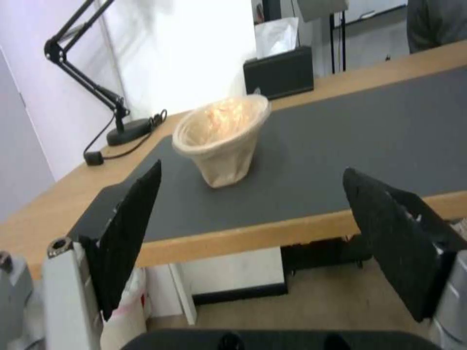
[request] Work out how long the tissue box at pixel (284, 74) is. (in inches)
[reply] Lengthwise, the tissue box at pixel (284, 74) comes in at around 7.5 inches.
